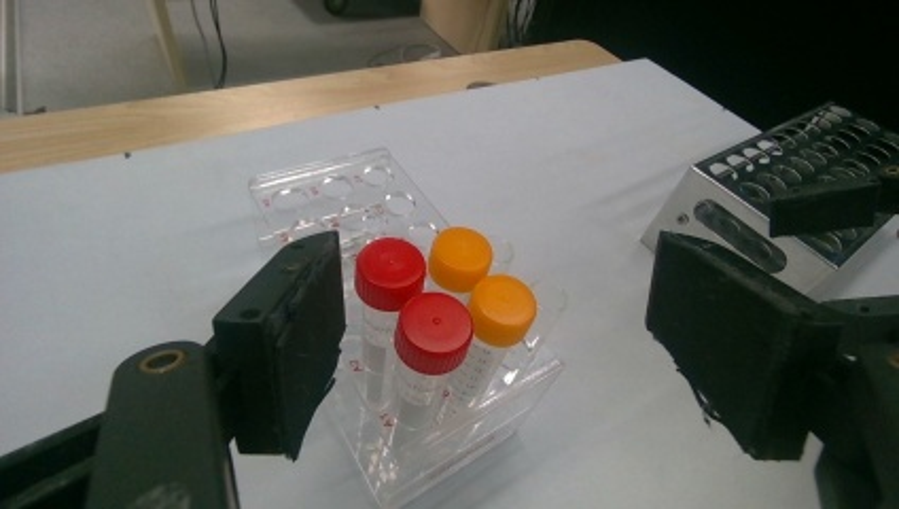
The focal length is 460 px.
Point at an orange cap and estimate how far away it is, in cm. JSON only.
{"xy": [503, 302], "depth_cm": 14.0}
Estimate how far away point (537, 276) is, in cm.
31.3
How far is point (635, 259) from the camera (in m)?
0.341
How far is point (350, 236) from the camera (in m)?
0.216
